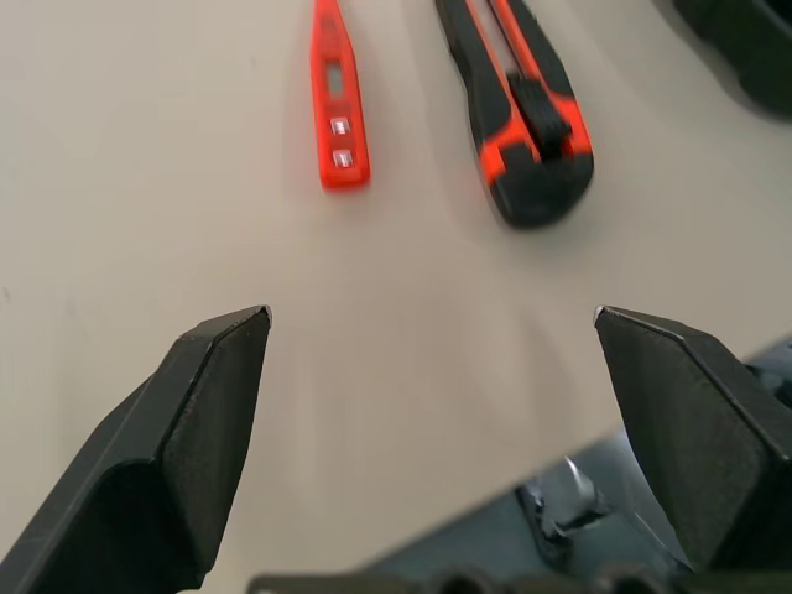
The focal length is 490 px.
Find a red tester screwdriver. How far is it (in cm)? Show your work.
Pixel: (344, 170)
Edge pixels: (313, 96), (358, 92)
Size in pixels = √((358 − 313)² + (96 − 92)²) = 45 px
Real size ≈ 1.6 cm
Depth = focal length × real size ÷ size in pixels = 490 × 1.6 ÷ 45 = 17.4 cm
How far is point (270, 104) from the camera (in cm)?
17.6
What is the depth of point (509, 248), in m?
0.160
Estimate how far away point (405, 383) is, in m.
0.146
